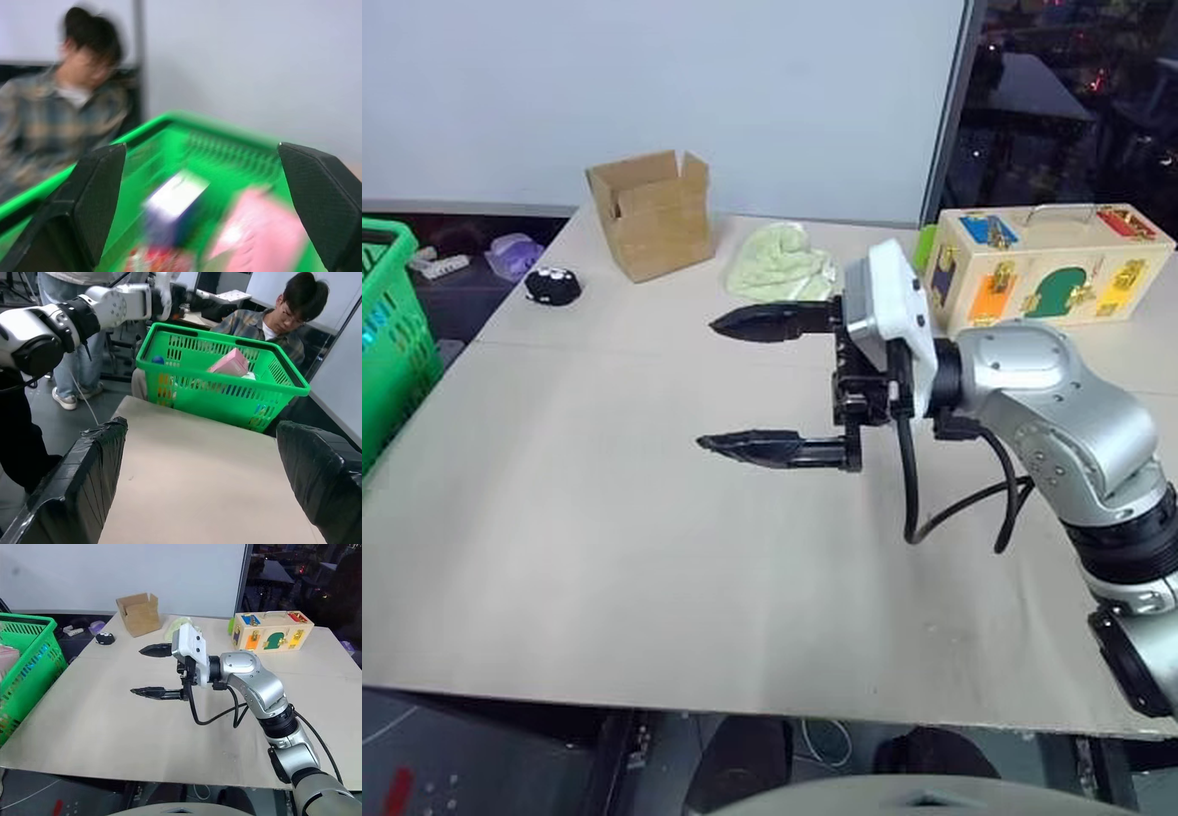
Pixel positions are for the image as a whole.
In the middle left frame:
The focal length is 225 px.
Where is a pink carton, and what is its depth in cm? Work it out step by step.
Pixel: (229, 363)
Opposite edges: (222, 357), (235, 376)
Size in pixels = √((235 − 222)² + (376 − 357)²) = 23 px
True size ≈ 6.0 cm
Distance from the camera = focal length × true size / size in pixels = 225 × 6.0 / 23 = 58.7 cm
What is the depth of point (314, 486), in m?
0.073
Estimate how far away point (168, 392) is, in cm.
56.6
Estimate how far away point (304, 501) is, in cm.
7.9
